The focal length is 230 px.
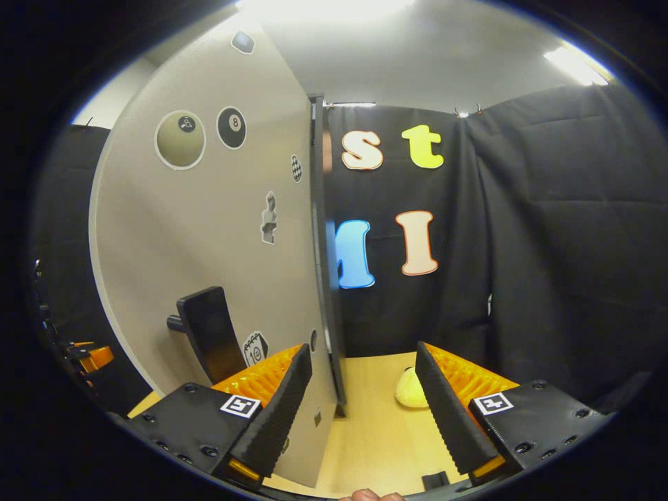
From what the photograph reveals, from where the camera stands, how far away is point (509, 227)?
26.77 inches

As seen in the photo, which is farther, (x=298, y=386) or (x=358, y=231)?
(x=358, y=231)

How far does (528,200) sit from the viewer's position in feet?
1.919

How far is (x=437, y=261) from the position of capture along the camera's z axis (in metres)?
0.896

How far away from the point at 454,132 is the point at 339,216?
0.822 m

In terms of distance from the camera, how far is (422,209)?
89.6cm

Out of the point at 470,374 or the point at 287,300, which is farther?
the point at 287,300

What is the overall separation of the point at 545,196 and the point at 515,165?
0.681ft

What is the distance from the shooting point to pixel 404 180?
897 mm

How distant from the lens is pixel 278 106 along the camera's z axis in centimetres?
25.3

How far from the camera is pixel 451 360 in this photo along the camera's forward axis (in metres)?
0.101

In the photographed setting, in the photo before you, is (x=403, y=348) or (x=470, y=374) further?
(x=403, y=348)

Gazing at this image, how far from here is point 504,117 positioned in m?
0.611

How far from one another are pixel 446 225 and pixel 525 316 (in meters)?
0.568

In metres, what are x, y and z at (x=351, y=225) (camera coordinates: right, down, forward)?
(0.068, -0.109, 0.851)

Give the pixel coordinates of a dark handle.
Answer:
(207,341)

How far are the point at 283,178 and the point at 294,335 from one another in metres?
0.246

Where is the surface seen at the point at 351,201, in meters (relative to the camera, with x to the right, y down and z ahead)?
(0.066, -0.224, 0.871)
